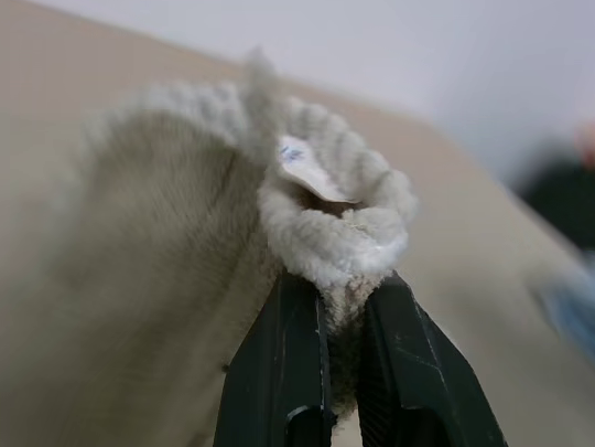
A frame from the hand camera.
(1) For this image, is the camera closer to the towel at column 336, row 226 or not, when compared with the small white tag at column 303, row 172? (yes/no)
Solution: yes
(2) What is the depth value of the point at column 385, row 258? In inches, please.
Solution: roughly 2.8 inches
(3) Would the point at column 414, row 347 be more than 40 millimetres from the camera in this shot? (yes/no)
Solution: yes
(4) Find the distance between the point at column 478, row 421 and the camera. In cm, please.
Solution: roughly 5.9 centimetres
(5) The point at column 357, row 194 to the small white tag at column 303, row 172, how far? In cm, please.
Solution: roughly 1.3 centimetres
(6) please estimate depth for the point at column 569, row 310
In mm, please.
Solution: roughly 386 millimetres
